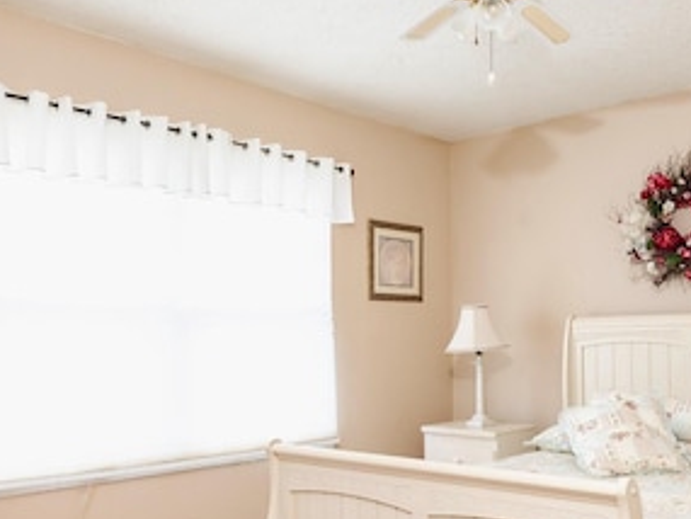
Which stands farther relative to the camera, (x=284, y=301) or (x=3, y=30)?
(x=284, y=301)

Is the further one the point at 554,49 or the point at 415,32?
the point at 554,49

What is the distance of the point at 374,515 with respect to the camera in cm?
247

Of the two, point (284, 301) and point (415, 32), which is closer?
point (415, 32)

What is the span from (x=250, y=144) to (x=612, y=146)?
199 cm

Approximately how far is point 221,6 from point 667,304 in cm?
263

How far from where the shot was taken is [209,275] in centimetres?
387

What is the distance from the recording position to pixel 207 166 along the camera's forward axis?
387 centimetres

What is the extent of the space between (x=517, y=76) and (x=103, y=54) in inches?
75.5

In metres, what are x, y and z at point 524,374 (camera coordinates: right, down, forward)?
(1.13, 0.72, 4.64)

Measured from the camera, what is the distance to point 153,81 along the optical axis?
381 cm

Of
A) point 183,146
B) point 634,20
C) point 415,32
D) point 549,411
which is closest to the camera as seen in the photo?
point 415,32

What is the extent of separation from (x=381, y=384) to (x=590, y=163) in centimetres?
179

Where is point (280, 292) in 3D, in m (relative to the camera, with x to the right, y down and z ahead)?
(-0.33, 0.19, 4.13)

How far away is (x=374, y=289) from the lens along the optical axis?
15.2 feet

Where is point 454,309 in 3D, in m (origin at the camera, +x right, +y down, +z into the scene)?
(0.74, 0.34, 5.08)

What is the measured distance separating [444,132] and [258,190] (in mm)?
1494

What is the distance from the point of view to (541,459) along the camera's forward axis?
3.32 m

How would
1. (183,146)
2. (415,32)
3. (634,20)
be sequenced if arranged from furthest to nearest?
1. (183,146)
2. (634,20)
3. (415,32)

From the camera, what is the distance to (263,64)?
390cm

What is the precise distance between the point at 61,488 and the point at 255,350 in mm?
1117

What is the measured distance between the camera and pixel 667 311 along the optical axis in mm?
3956

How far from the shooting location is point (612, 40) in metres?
3.40
